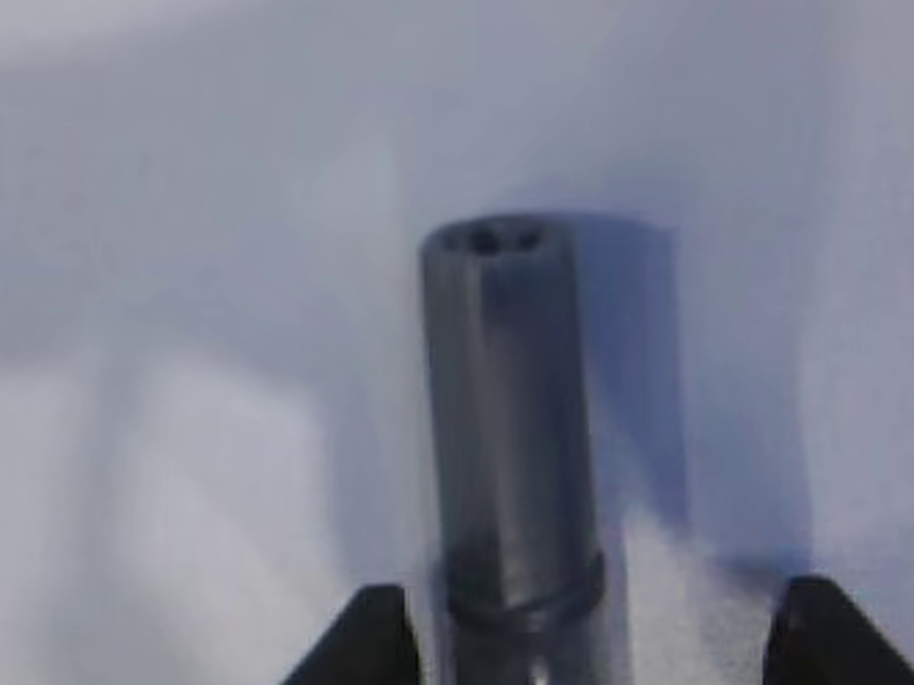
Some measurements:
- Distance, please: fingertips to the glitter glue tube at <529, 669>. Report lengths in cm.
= 1.5
